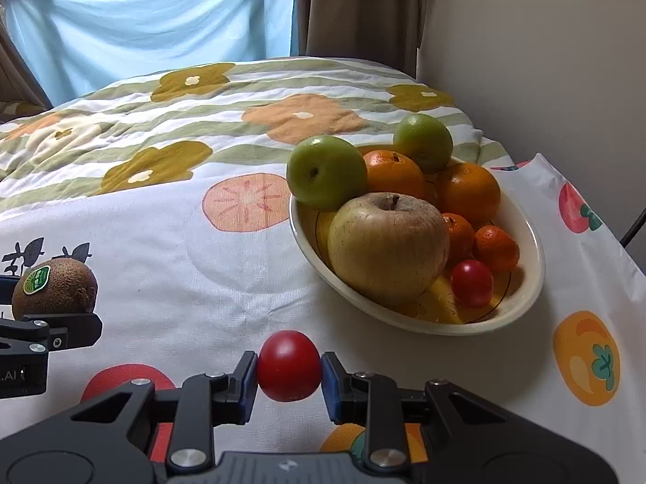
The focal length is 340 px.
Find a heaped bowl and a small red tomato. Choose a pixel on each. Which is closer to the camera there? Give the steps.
Heaped bowl: pixel (530, 254), depth ≈ 21.0 cm
Small red tomato: pixel (290, 371), depth ≈ 12.8 cm
Compare the depths: 12.8 < 21.0
Closer: small red tomato
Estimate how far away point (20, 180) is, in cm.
69.6
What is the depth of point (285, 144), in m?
0.678
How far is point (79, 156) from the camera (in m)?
0.730
